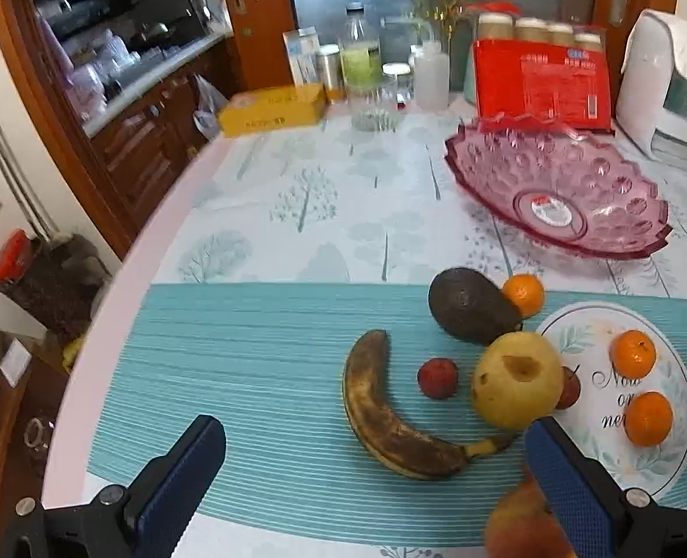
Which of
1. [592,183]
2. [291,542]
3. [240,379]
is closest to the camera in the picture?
[291,542]

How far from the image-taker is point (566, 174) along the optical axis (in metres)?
0.405

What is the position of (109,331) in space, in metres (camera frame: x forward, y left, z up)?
(0.359, 0.282, -0.054)

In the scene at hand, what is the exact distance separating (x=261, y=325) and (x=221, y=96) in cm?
189.2

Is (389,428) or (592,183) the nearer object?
(389,428)

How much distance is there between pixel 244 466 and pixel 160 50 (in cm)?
185.9

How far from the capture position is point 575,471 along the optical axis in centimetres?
6.7

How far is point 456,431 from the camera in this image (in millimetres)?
244

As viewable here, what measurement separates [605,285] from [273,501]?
381 millimetres

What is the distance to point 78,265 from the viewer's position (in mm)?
1138

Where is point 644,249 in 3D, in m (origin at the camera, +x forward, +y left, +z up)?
(0.247, -0.278, 0.037)

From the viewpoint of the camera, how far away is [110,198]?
3.485 ft

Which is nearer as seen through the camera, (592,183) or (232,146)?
(592,183)

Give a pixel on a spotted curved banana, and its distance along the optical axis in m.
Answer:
(390,423), 0.230 m

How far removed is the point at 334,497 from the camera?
22.5cm

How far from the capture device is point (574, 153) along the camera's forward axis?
39.9cm

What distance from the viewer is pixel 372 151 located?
50.6cm

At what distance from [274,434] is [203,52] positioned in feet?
6.701
